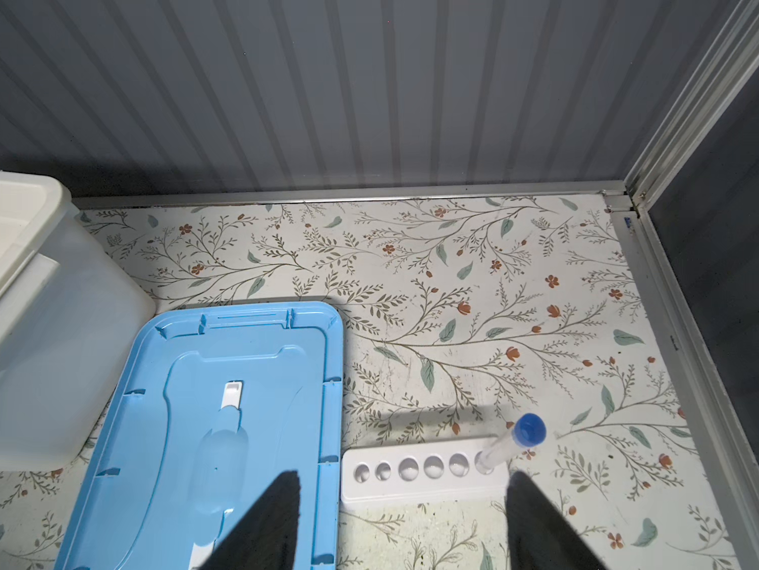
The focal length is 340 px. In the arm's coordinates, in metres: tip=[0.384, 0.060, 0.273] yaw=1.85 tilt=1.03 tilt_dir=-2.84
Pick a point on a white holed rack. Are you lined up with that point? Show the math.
White holed rack: pixel (424, 488)
Going straight down, the gripper lands at: (410, 514)
Offset right in the picture ≈ 0.012 m
Offset up in the picture ≈ 0.015 m
Picture right, in the arm's axes = (cos(yaw), sin(yaw)) = (cos(1.85), sin(1.85)) = (-0.276, 0.961)
Picture up, in the arm's axes = (-sin(yaw), cos(yaw)) = (-0.961, -0.276)
Move = offset right * picture right + offset up * picture up = 0.012 * (-0.276, 0.961) + 0.015 * (-0.961, -0.276) = (-0.018, 0.007) m
Target = tip + move = (0.384, 0.060) + (-0.018, 0.007) = (0.366, 0.067) m
Distance to move = sqrt((-0.018)^2 + 0.007^2) = 0.019 m
Lined up (within 0.02 m)? 0.019 < 0.02, so yes
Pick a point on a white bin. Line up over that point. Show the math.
White bin: pixel (40, 367)
Going straight down, the gripper lands at: (410, 514)
Offset right in the picture ≈ -0.323 m
Offset up in the picture ≈ 0.103 m
Picture right, in the arm's axes = (cos(yaw), sin(yaw)) = (cos(1.85), sin(1.85)) = (-0.276, 0.961)
Picture up, in the arm's axes = (-sin(yaw), cos(yaw)) = (-0.961, -0.276)
Move = offset right * picture right + offset up * picture up = -0.323 * (-0.276, 0.961) + 0.103 * (-0.961, -0.276) = (-0.010, -0.339) m
Target = tip + move = (0.384, 0.060) + (-0.010, -0.339) = (0.374, -0.279) m
Distance to move = sqrt((-0.010)^2 + (-0.339)^2) = 0.339 m
Lined up before the move (within 0.02 m)? 0.339 >= 0.02, so no
